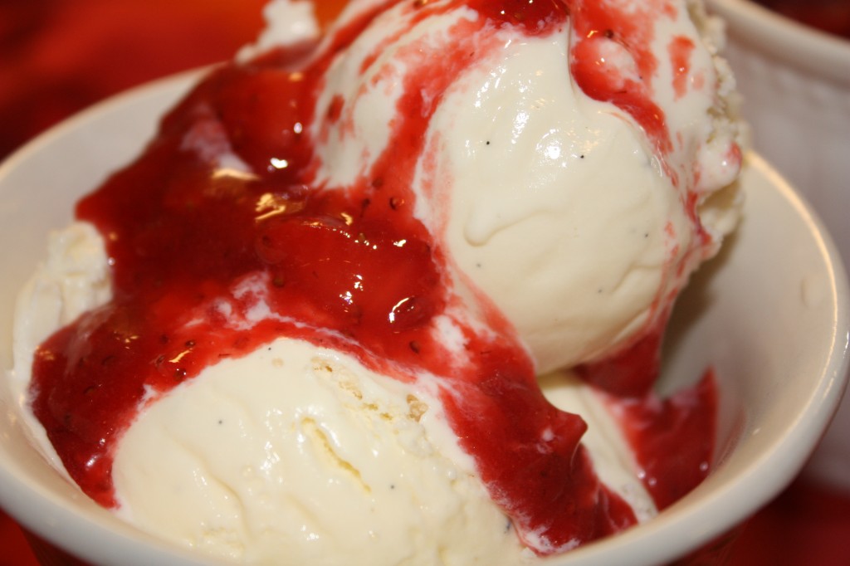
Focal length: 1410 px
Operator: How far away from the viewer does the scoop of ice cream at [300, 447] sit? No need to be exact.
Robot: 5 inches
